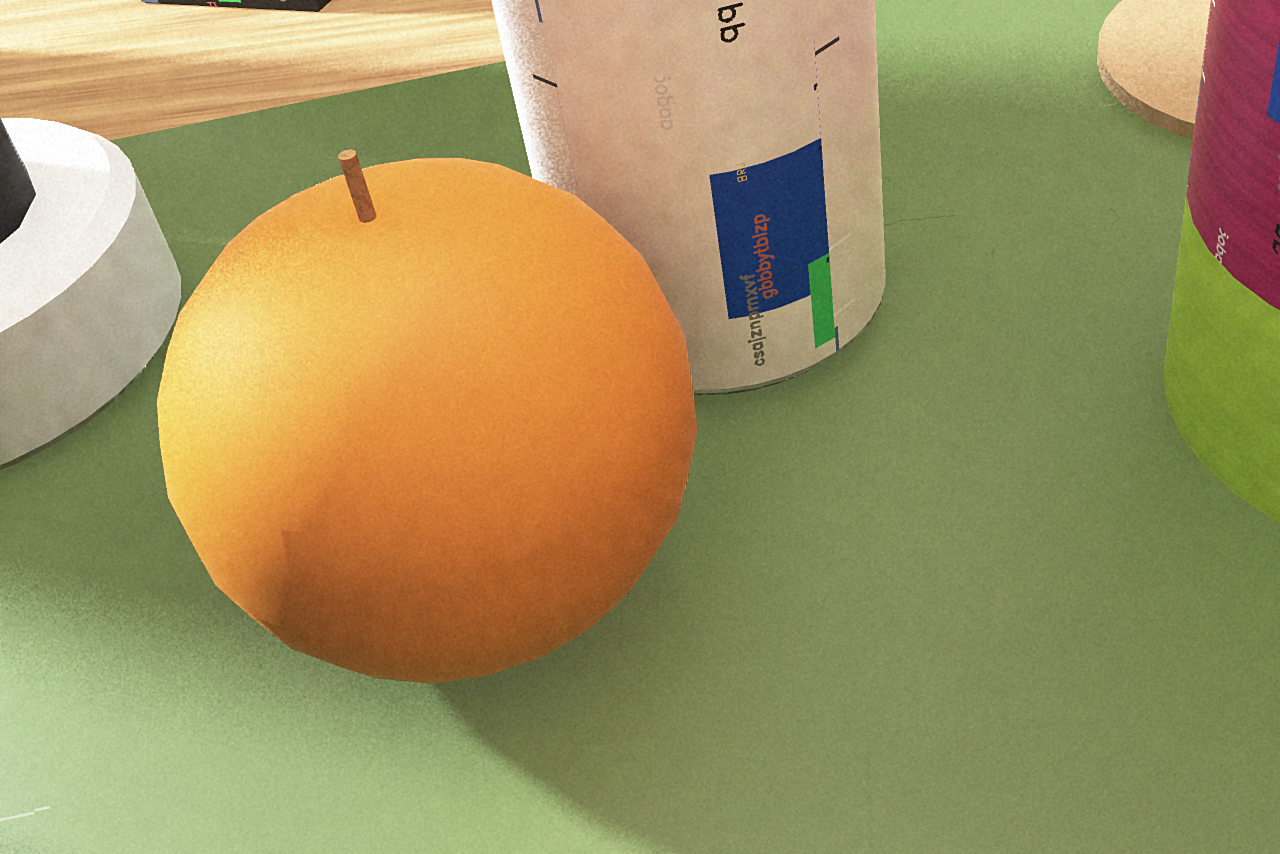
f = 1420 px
Q1. distance camera the surface at x=1209, y=364
Roughly is fine. Tell me briefly.
A1. Close to 232 millimetres.

Q2. What's the camera's distance to the surface at x=249, y=578? Roughly is fine. Tell me briefly.
A2. Approximately 196 millimetres.

Q3. The surface at x=511, y=72: more than 600 millimetres from the lens or not? Return a boolean.
A3. False

Q4. From this vantage point, how far off is the surface at x=132, y=218? Roughly is fine. Tell me briefly.
A4. 298 millimetres.

Q5. Could you work out the distance between the surface at x=878, y=795 and the surface at x=132, y=218? Roughly is fine. Tell me briefly.
A5. That's roughly 195 millimetres.

